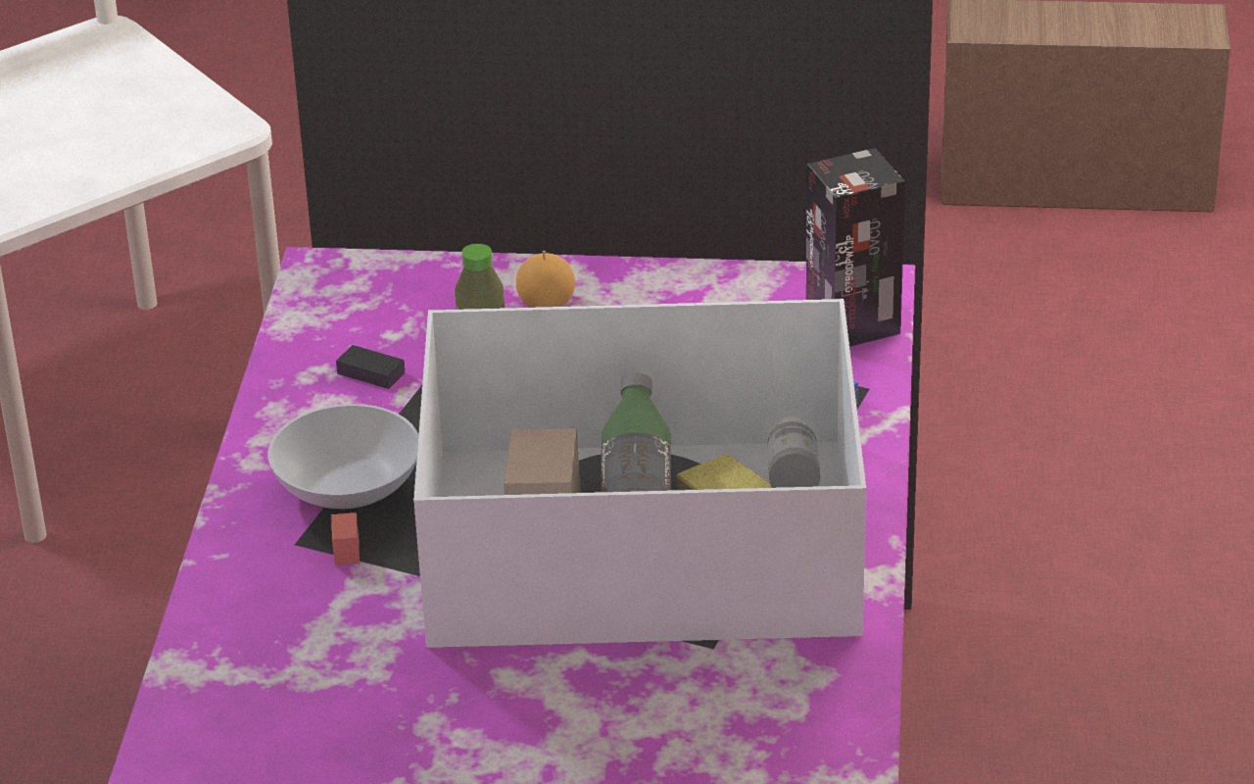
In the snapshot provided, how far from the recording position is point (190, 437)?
13.668ft

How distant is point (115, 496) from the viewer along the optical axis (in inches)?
160.01

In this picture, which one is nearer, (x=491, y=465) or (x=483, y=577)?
(x=483, y=577)

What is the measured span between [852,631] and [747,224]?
80.4 cm

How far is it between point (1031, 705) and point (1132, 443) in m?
0.55

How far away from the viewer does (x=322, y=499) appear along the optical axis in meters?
2.97

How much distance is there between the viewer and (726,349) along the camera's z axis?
301.6 centimetres

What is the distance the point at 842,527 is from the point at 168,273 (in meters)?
1.95

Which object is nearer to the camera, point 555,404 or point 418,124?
point 555,404

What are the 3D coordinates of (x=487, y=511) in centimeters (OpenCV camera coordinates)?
(-12.4, 10.6, 275.5)

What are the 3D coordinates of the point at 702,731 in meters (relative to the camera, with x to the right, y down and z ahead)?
(0.067, 0.300, 2.743)

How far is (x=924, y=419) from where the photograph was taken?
4155 mm

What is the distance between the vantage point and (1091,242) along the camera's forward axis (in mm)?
4497

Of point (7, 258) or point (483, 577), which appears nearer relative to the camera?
point (483, 577)

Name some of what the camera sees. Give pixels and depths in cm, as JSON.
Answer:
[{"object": "block", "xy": [345, 539], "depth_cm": 293.0}]

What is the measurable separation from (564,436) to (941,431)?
1.29m

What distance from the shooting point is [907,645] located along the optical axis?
12.397ft

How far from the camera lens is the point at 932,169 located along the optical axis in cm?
467.3
